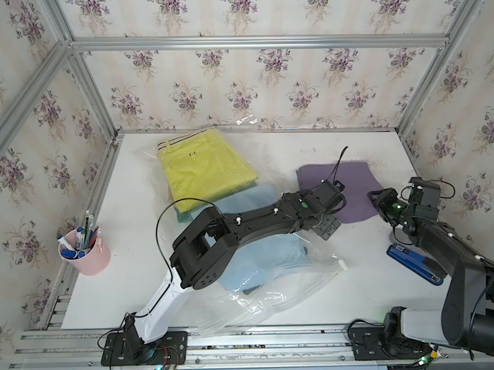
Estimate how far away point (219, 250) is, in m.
0.52
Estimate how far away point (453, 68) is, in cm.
98.5
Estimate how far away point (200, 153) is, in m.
1.04
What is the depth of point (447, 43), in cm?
96.6
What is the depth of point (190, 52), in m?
1.02
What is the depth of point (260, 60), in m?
1.05
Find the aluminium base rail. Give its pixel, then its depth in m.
(299, 359), 0.740 m
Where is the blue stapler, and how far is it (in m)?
(415, 263), 0.871 m
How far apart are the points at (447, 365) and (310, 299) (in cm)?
34.8
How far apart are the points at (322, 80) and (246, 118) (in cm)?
32.0
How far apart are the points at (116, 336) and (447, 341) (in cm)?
70.0
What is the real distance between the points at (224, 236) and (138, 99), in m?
0.80
